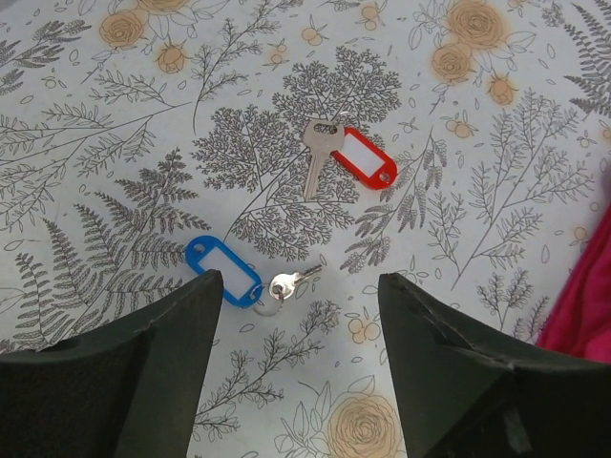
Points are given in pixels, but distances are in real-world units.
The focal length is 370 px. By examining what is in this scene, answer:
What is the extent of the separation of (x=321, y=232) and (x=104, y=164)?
5.23 inches

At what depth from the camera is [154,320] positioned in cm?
9.2

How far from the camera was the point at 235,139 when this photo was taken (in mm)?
227

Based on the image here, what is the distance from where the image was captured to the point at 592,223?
23.3 cm

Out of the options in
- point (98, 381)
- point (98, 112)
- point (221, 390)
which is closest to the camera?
point (98, 381)

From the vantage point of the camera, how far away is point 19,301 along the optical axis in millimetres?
194

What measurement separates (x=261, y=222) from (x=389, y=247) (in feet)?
0.25

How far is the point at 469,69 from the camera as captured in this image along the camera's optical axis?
25.5 centimetres

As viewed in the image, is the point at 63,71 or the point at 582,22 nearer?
the point at 63,71

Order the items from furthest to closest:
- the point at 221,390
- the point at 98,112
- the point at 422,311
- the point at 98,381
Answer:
the point at 98,112 > the point at 221,390 > the point at 422,311 > the point at 98,381

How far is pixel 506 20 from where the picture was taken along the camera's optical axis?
26.9 centimetres

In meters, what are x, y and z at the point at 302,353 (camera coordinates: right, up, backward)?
(-0.003, -0.064, -0.199)

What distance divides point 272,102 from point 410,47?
0.11 m

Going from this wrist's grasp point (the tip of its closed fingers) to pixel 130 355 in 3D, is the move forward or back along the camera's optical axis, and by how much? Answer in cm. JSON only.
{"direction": "back", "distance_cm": 7.7}

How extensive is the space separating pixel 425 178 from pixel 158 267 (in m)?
0.17

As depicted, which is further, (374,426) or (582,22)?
(582,22)

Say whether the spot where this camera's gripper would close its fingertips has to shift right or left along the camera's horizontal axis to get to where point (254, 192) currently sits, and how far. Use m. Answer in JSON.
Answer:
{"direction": "left", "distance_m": 0.028}

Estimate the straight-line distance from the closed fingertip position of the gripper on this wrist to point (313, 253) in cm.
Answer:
6.5

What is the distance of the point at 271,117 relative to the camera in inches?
9.15

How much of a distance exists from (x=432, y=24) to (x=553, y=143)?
0.12 metres

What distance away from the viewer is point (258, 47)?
0.803 ft

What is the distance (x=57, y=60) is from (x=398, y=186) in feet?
0.74

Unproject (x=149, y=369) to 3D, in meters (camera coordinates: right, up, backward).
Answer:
(-0.035, -0.030, -0.081)

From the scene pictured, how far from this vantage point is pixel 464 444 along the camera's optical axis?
0.239 ft

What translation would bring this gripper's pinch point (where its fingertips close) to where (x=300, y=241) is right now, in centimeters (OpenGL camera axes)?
(-0.1, 1.4, -6.5)

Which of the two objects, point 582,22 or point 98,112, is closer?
point 98,112

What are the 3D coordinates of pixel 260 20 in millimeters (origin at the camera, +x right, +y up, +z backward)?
(-32, 145, -250)
